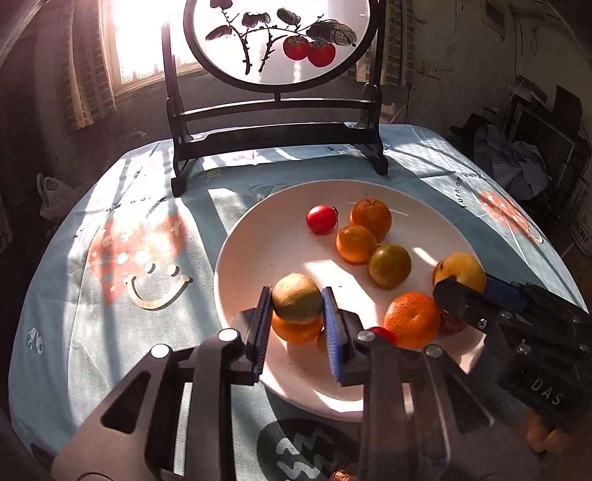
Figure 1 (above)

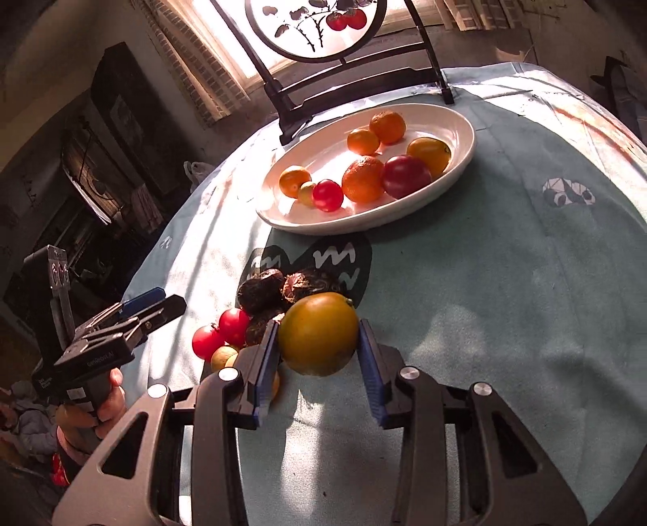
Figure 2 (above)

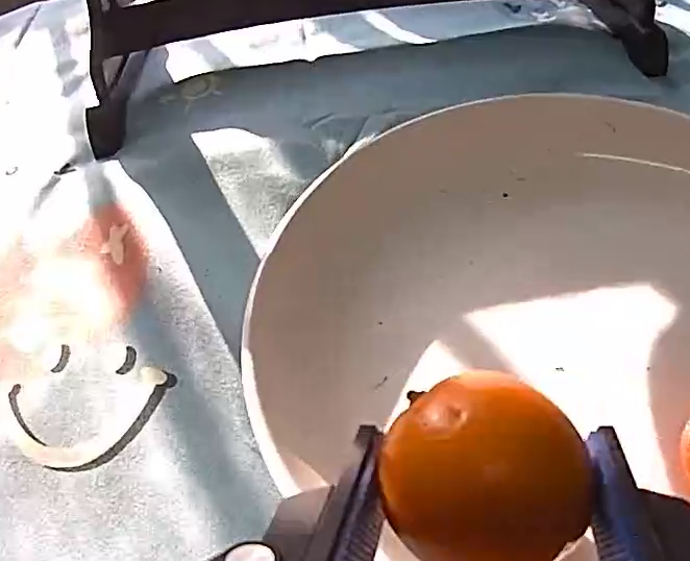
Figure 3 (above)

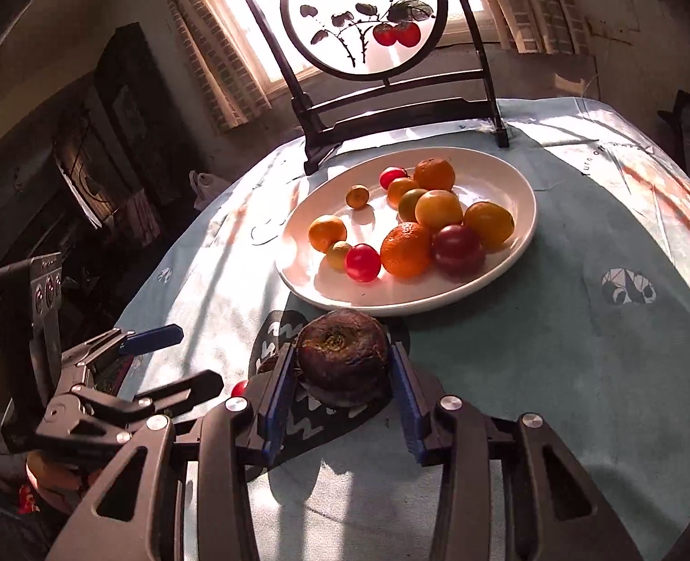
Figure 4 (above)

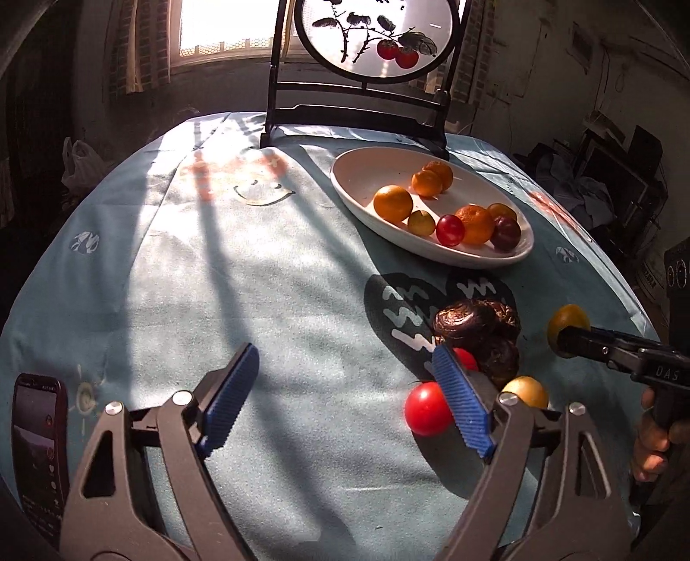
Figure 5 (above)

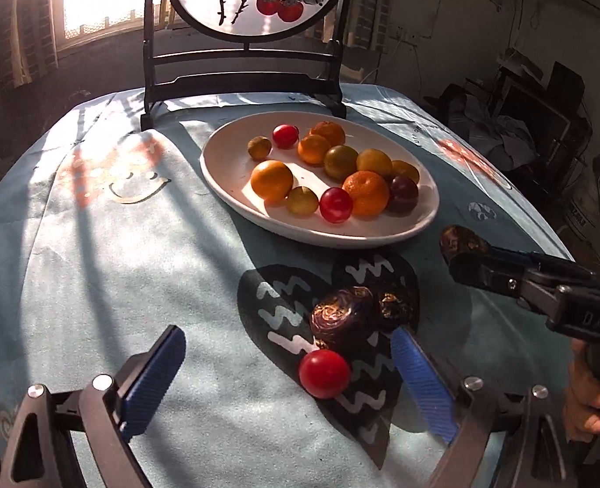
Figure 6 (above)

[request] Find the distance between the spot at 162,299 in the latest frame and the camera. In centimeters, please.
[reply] 17.1
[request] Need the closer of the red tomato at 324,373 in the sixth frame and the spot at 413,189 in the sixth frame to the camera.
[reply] red tomato at 324,373 in the sixth frame
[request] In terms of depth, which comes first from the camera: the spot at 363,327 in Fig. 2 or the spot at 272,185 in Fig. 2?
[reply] spot at 363,327 in Fig. 2
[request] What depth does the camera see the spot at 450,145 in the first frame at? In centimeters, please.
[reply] 46.0
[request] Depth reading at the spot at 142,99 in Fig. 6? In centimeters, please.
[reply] 44.5
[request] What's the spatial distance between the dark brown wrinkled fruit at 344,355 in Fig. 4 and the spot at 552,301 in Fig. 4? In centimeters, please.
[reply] 15.3
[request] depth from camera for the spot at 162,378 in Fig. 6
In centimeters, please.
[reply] 8.3
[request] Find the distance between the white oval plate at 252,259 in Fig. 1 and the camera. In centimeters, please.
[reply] 21.0
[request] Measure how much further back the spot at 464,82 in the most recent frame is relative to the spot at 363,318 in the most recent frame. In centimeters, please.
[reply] 94.7
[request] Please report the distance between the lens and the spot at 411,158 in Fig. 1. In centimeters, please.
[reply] 39.6
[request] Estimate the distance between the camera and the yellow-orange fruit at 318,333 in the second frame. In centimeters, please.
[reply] 10.3
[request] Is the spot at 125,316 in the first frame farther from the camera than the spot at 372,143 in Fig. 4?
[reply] No
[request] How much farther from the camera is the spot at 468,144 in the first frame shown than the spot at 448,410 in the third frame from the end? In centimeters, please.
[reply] 72.0
